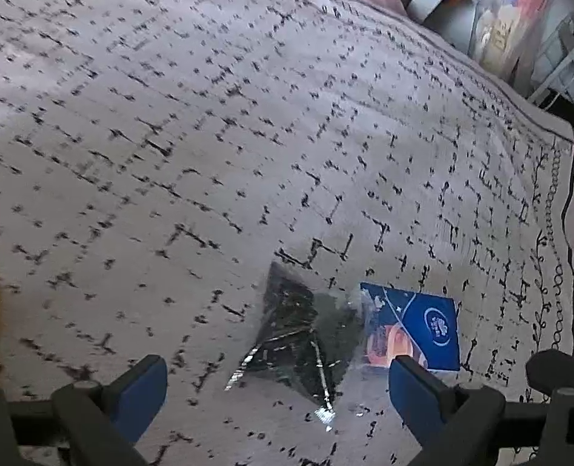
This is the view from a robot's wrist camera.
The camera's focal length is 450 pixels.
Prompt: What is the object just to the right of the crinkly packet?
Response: It is a small, flat, blue and white item that looks like a pack or carton.

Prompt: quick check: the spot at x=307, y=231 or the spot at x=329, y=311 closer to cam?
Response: spot at x=329, y=311

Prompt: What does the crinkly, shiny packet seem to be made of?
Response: It seems to be made of thin plastic film.

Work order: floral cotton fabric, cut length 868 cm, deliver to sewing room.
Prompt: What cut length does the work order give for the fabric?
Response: 868 cm

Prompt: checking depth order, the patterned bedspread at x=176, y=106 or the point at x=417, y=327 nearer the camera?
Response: point at x=417, y=327

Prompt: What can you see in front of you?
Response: A crinkly clear and dark plastic packet and a small blue and white item lie on a pale cloth with a small dark floral pattern, with black gripper fingers at the bottom of the view.

